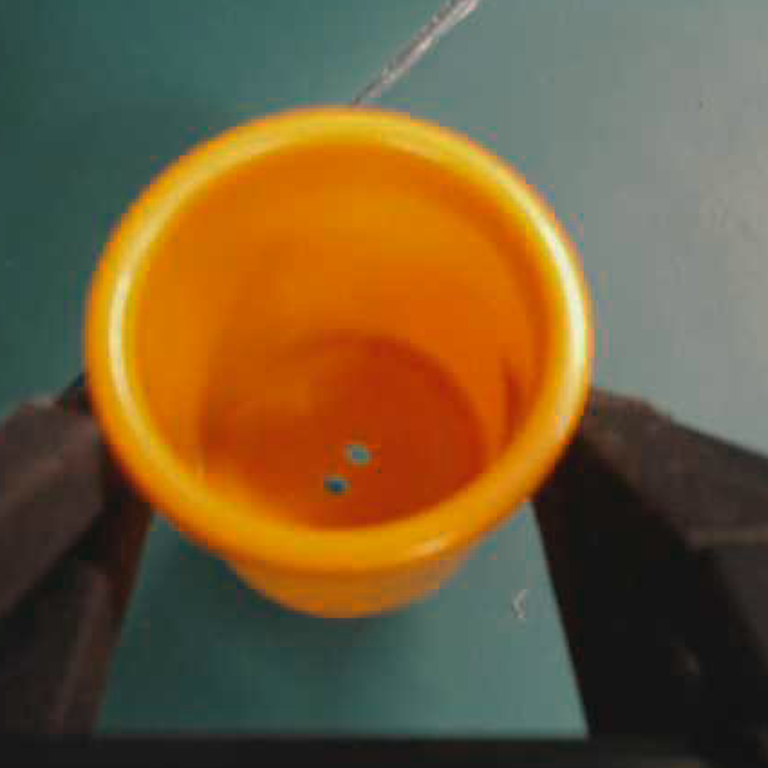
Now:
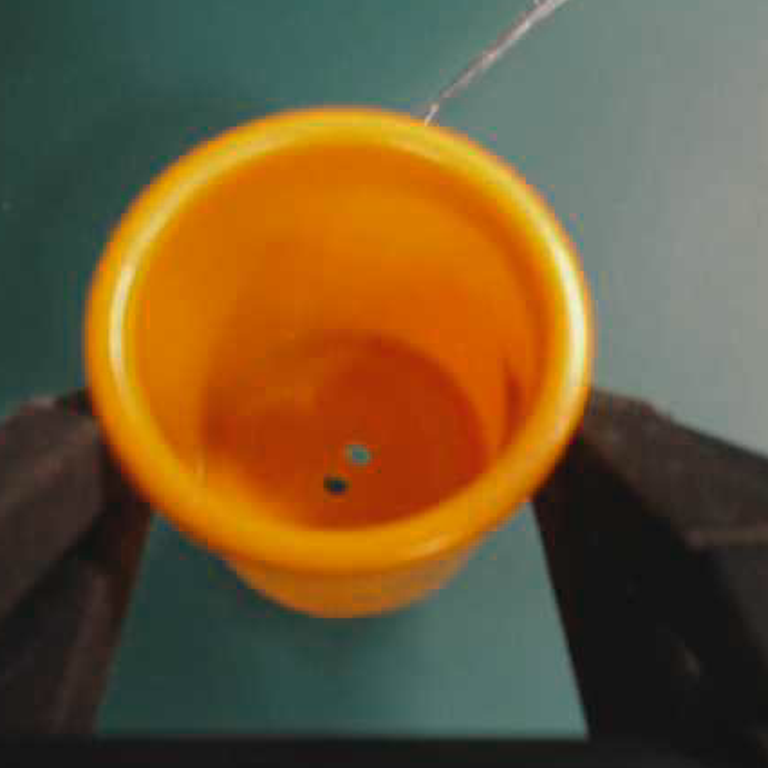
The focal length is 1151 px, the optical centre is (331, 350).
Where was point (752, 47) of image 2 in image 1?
[644, 54]
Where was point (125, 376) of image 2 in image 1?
moved
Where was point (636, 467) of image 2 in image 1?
on the gripper
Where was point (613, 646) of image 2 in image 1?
on the gripper
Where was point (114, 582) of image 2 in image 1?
on the gripper
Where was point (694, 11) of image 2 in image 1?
[587, 21]
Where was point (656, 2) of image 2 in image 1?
[550, 14]
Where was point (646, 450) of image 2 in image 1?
on the gripper
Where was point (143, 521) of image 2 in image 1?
on the gripper
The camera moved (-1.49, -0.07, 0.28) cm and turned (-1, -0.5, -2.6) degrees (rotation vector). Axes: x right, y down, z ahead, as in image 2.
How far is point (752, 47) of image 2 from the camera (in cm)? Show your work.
Match in image 1: (644, 54)
Lens distortion: small
Without the rotation = (644, 54) rotated by (1, 0.5, 2.6) degrees = (670, 47)
Disparity in x = 670 − 752 = -82 px
Pixels from centre = 670 − 331 = 339 px
Depth = (focal length × move right − pixels from centre × move ahead) ÷ disparity = (1151 × (-1.49) − 339 × 0.28) ÷ (-82) = (-1714.99 − 94.92) ÷ (-82) = -1809.91 ÷ (-82) = 22.1 cm
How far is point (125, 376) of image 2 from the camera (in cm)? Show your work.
Match in image 1: it moved, so can't triangulate
Estimated depth ≈ 12.1 cm
